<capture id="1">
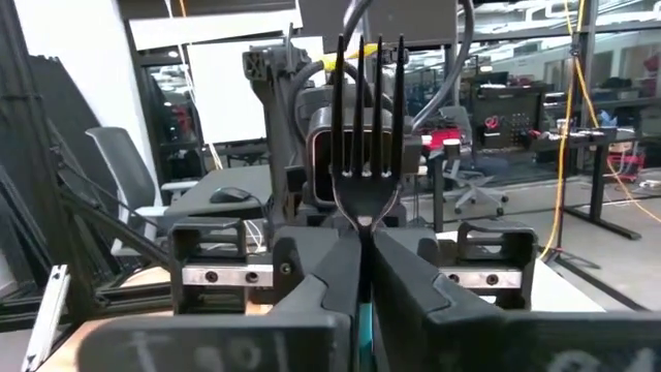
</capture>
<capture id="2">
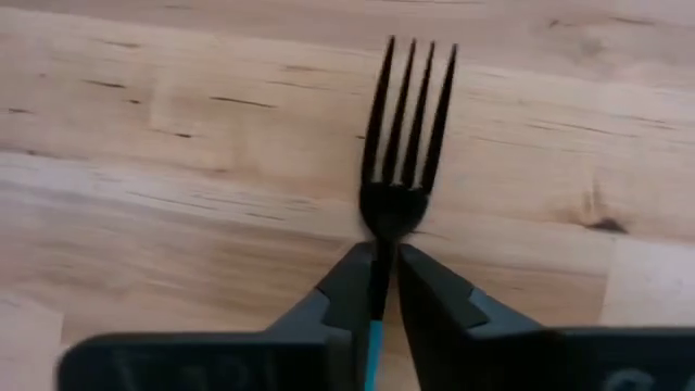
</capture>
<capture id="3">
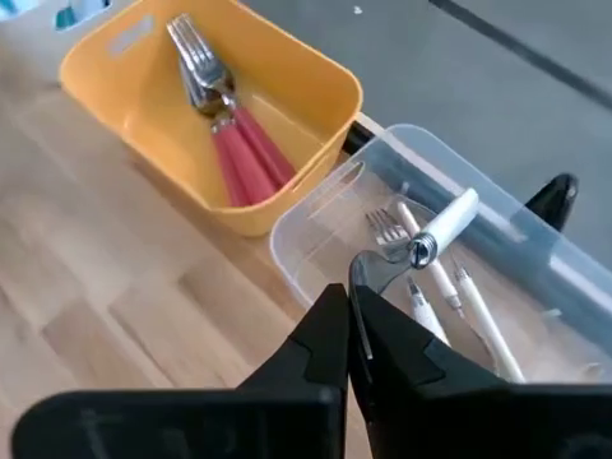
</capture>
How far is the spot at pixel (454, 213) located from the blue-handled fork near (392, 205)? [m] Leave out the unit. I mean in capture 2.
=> 0.02
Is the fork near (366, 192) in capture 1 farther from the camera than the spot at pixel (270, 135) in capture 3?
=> no
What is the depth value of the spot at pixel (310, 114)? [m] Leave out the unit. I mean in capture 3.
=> 0.36
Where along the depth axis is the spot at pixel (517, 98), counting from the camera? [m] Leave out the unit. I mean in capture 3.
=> 1.50
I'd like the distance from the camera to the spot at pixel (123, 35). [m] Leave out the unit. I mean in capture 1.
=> 3.05
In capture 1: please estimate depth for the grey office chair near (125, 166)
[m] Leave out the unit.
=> 1.87
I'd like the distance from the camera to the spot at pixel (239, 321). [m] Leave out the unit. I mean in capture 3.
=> 0.31
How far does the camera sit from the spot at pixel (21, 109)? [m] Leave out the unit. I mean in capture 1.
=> 0.48
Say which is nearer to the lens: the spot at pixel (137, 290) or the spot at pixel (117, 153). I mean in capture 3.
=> spot at pixel (137, 290)
